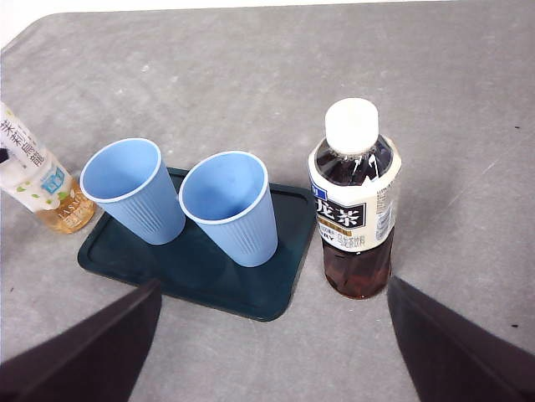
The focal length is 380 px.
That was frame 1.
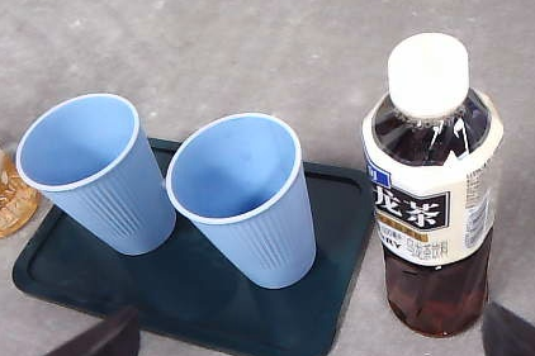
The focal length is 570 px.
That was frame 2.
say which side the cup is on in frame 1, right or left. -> Left.
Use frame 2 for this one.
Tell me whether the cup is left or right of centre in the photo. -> Left.
